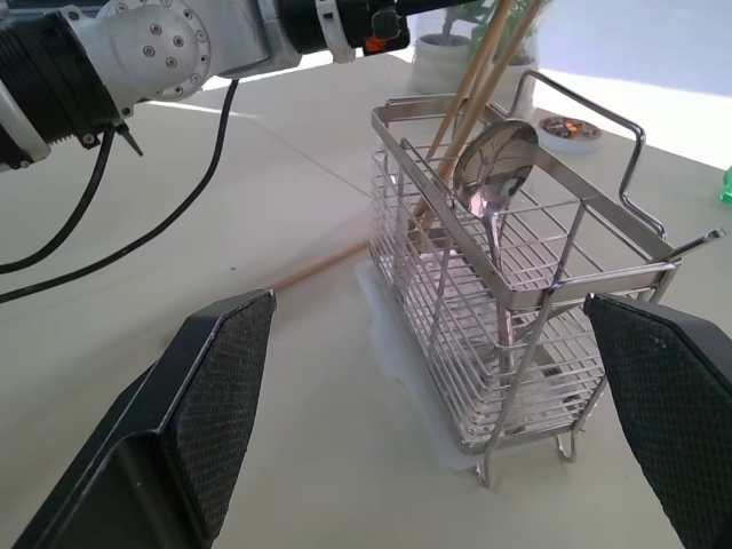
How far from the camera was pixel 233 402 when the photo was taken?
0.08m

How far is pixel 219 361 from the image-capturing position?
7.2cm

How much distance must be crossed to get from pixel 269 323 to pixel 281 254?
0.32 m

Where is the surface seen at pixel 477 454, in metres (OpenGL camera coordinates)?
(0.068, -0.104, -0.259)

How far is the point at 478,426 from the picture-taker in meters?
0.26

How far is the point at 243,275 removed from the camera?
0.39 meters

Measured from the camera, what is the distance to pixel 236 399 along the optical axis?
0.256 ft

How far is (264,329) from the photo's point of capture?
97 mm

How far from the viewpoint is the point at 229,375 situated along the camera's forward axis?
0.247 feet

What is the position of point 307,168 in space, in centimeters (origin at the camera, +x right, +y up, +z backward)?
(-6.3, 12.6, -53.9)

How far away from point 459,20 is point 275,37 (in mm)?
535

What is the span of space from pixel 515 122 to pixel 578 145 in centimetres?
46.4

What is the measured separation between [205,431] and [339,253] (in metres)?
0.35

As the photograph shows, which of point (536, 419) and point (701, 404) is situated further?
point (536, 419)

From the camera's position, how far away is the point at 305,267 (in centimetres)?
39.8

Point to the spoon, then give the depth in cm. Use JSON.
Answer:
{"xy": [494, 166], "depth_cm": 21.8}

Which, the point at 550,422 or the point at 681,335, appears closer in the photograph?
the point at 681,335

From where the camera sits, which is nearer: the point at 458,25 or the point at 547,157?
the point at 547,157
